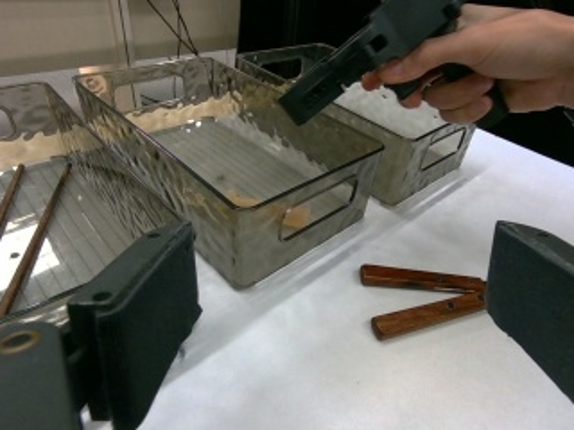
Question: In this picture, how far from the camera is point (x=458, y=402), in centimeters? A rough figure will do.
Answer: 23

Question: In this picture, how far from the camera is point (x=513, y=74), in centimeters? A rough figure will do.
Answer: 24

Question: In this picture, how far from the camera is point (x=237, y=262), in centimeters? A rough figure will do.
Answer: 27

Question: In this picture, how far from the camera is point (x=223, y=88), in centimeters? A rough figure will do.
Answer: 46

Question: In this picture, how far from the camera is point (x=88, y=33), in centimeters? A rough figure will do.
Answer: 125

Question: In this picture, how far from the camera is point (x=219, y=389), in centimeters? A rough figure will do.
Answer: 23

